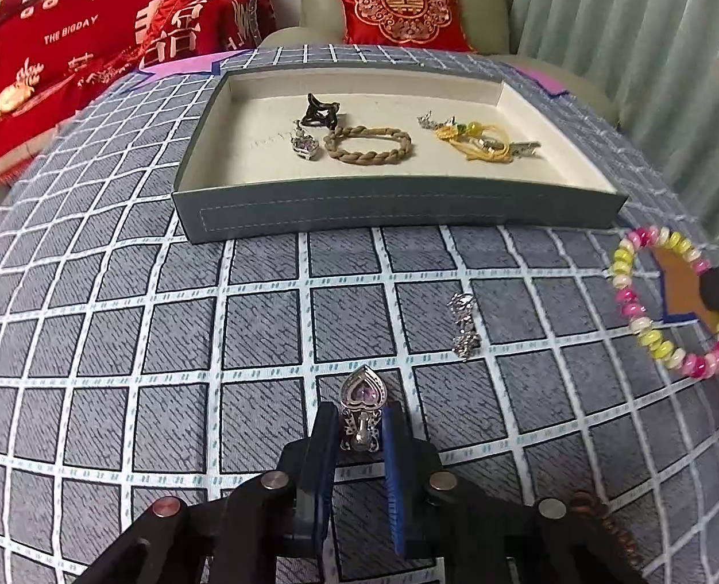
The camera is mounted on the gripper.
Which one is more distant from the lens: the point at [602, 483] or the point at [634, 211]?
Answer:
point at [634, 211]
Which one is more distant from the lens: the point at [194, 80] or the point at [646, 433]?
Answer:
point at [194, 80]
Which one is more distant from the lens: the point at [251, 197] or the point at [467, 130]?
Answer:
point at [467, 130]
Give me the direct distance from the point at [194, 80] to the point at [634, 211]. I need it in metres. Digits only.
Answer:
0.511
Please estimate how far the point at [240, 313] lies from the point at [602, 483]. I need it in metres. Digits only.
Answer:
0.182
